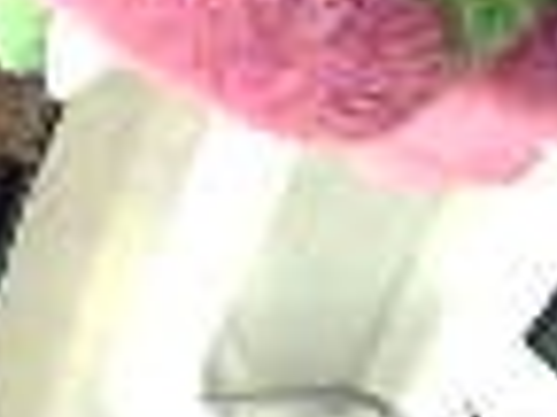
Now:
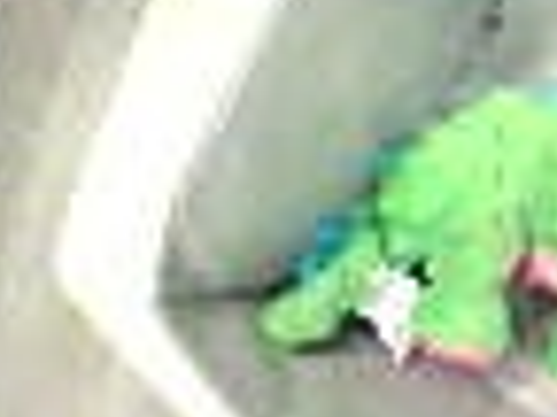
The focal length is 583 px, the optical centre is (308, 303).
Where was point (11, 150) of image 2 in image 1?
[57, 303]
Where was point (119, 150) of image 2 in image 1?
[166, 296]
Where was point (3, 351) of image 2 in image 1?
out of view
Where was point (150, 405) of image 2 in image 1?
out of view
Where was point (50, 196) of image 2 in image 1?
[93, 347]
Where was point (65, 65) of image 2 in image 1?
[109, 225]
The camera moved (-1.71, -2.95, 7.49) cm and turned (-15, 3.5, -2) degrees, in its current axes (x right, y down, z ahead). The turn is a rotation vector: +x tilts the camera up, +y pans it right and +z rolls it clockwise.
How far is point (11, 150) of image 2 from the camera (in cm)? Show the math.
Same point in image 1: (57, 303)
Lens distortion: too large to triangulate
Depth by eye ~ 181.2 cm
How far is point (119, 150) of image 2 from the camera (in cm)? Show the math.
Same point in image 1: (166, 296)
Lens distortion: too large to triangulate
Depth by eye ~ 41.4 cm
